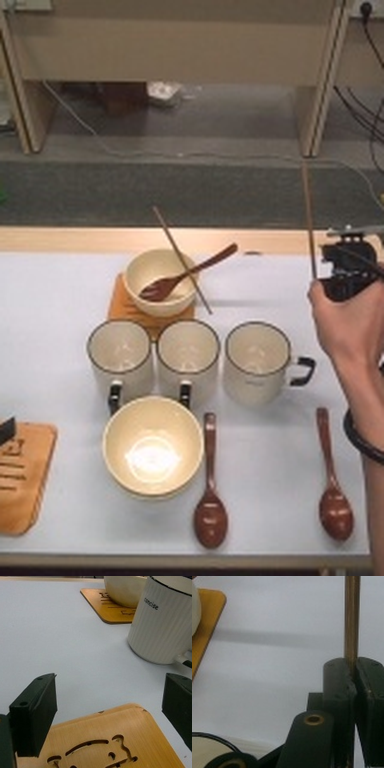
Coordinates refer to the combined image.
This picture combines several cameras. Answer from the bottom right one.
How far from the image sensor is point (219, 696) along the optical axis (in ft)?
0.880

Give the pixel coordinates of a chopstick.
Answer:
(351, 591)

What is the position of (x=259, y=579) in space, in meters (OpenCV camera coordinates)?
(-0.033, -0.112, 0.309)

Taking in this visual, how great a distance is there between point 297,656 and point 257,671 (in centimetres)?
4.4

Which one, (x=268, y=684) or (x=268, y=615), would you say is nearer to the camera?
(x=268, y=684)

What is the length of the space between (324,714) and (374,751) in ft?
0.067

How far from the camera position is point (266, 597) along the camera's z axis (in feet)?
0.977

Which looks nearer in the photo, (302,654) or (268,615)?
(302,654)

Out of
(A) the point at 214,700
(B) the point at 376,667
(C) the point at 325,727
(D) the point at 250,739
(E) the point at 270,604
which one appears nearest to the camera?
(C) the point at 325,727

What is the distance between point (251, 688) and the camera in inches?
10.35

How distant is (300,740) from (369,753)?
0.091 feet

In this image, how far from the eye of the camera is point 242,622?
29.3 centimetres

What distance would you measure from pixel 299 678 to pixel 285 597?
0.331ft

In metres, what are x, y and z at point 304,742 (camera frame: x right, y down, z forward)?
(0.004, 0.017, 0.064)

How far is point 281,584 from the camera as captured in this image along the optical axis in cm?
29.9

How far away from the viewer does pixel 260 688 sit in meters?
0.260

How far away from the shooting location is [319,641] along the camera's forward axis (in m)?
0.262

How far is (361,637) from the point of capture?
25.2 cm
